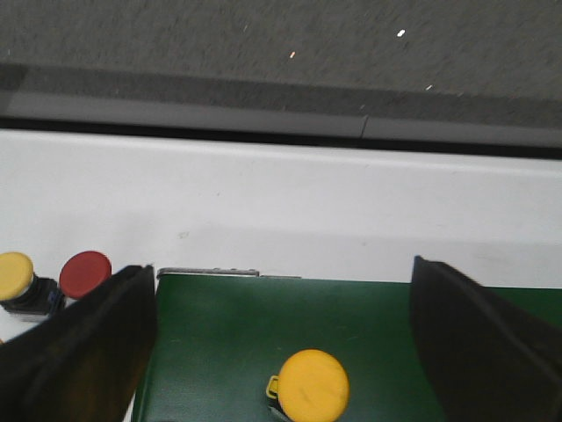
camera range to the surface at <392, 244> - 424 mm.
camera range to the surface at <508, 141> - 477 mm.
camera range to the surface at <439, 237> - 430 mm.
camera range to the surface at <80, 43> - 423 mm.
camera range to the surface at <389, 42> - 440 mm.
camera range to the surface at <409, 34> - 448 mm.
